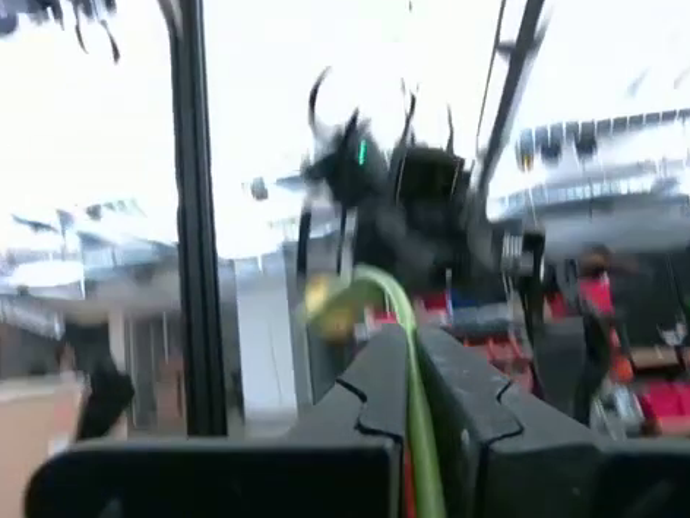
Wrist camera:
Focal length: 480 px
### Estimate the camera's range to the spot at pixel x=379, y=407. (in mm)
66

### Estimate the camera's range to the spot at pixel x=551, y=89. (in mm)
3508

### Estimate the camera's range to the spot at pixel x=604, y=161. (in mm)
4079

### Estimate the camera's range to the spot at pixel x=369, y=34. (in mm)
2927

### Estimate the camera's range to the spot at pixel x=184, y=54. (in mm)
617

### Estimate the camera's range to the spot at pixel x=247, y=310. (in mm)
4708

